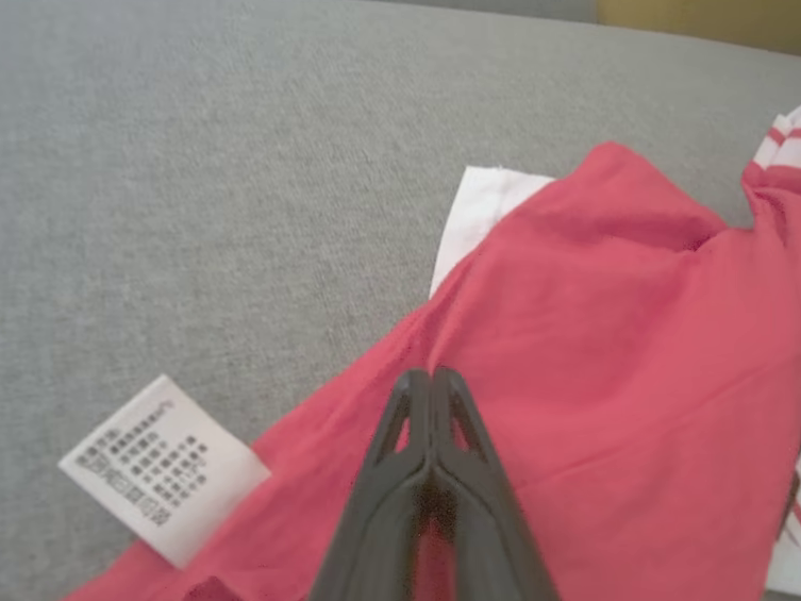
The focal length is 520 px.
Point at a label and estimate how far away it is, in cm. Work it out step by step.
Position in the image: (164, 467)
Opposite edges: (109, 417), (222, 520)
Span in the image = √((222 − 109)² + (520 − 417)²) = 153 px
True span ≈ 3.1 cm
Distance = focal length × true span / span in the image = 520 × 3.1 / 153 = 10.5 cm
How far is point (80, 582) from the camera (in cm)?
10.4
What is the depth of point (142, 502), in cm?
10.0
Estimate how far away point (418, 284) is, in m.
0.17
